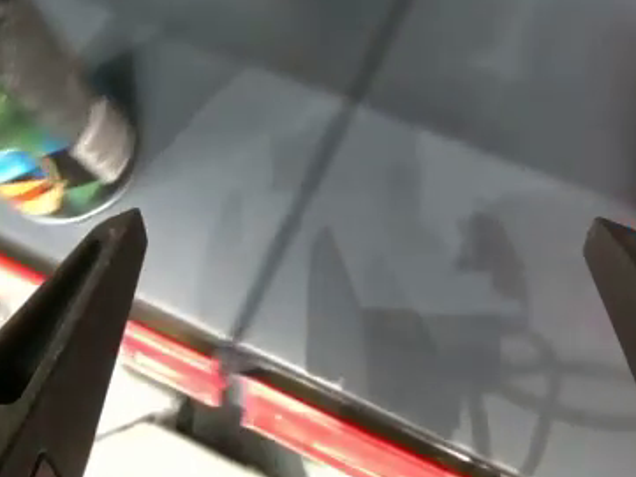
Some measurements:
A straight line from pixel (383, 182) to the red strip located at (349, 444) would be 4.6 in long.
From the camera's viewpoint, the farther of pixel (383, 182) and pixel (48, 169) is pixel (383, 182).
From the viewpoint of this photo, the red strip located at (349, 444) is 9.4 in away.
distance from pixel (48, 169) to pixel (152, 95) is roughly 3.1 in
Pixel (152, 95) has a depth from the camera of 11.6 in.
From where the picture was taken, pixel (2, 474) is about 2.7 in away.
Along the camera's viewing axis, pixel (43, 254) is 10.6 in out.
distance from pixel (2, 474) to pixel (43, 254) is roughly 8.7 in
